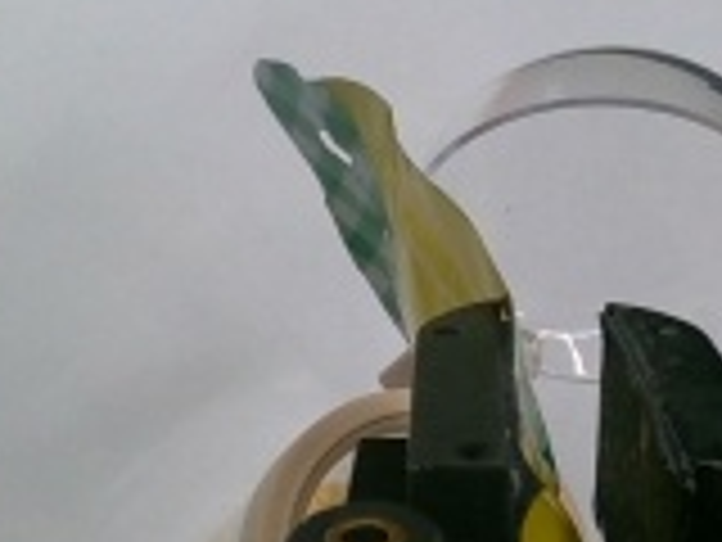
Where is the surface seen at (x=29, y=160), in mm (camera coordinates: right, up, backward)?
(-103, 34, -325)

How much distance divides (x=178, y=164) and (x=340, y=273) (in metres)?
0.065

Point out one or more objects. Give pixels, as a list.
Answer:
- tape roll [295,494]
- clear round plastic cup [629,191]
- bag [399,241]

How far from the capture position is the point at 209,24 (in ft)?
1.214

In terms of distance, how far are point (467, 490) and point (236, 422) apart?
234 mm

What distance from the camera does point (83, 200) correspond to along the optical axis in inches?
12.78

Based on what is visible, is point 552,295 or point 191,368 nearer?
point 552,295

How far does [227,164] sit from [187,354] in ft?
0.235

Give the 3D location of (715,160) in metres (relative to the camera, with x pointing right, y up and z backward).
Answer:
(0.065, 0.020, -0.176)

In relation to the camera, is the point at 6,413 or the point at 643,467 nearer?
the point at 643,467

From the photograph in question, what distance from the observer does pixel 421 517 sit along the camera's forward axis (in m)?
0.076

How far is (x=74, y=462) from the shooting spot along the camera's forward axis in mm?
287

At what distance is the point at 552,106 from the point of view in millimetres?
171

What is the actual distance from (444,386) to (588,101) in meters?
0.092

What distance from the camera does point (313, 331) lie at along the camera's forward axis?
0.328 metres

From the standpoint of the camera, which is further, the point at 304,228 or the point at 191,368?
the point at 304,228

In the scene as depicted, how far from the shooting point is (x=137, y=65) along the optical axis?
353 mm

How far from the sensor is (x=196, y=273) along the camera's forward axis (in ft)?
1.067
